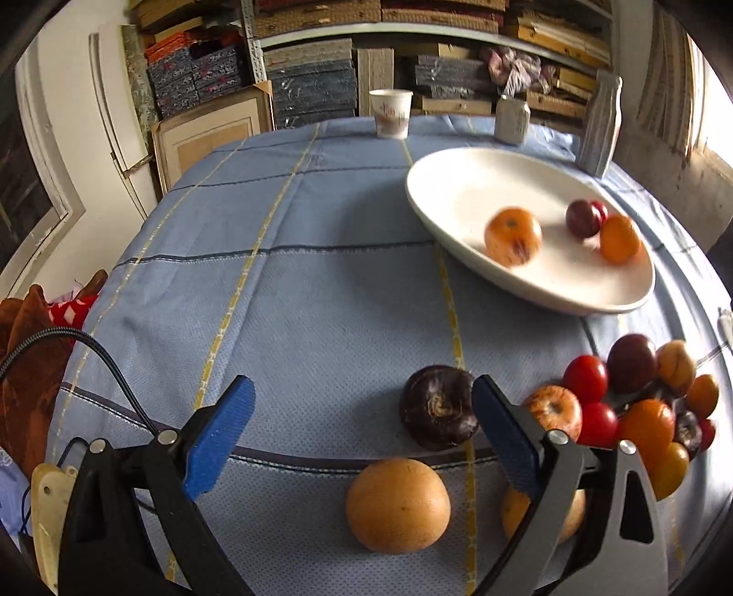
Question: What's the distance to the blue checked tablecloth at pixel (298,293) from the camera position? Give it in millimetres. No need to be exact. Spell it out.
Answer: one hundred ninety-nine millimetres

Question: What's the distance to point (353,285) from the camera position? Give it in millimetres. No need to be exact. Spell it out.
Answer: two hundred one millimetres

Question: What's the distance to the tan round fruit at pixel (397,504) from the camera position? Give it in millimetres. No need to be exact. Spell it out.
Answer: eighty-six millimetres

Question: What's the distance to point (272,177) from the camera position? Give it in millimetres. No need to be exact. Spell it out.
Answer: three hundred thirty-nine millimetres

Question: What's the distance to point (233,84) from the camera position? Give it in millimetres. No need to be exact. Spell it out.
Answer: nine hundred twenty-nine millimetres

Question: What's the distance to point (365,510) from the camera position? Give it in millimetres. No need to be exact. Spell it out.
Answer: eighty-eight millimetres

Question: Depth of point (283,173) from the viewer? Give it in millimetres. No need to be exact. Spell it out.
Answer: three hundred forty-three millimetres

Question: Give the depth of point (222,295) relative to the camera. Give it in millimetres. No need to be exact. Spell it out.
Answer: two hundred three millimetres

